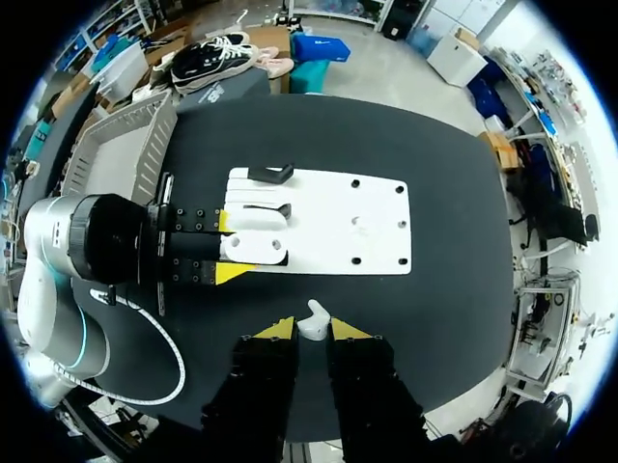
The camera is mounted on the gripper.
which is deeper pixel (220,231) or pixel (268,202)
pixel (268,202)

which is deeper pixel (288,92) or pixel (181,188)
pixel (288,92)

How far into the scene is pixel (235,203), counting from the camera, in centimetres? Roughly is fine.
29

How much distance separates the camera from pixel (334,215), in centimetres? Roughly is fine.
30

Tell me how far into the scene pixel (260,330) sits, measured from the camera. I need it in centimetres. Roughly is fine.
28

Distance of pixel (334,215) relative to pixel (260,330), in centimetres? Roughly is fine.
21

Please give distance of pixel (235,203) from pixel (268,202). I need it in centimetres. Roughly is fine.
5

